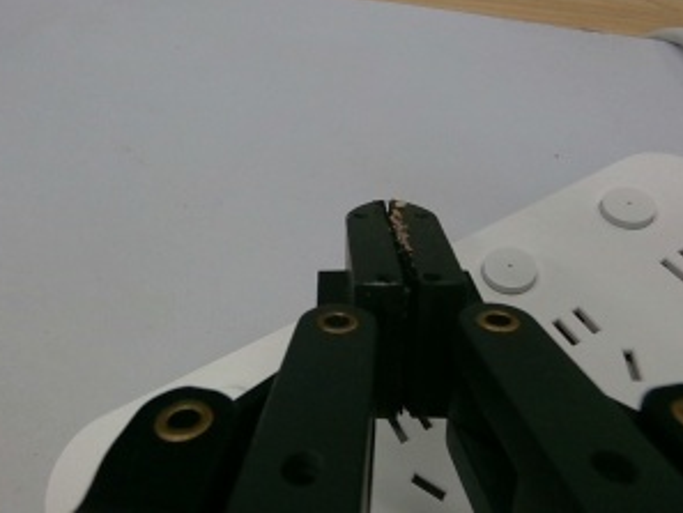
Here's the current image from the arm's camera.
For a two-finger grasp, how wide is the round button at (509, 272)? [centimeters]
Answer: 1.5 cm
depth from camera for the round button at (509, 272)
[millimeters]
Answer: 142 mm
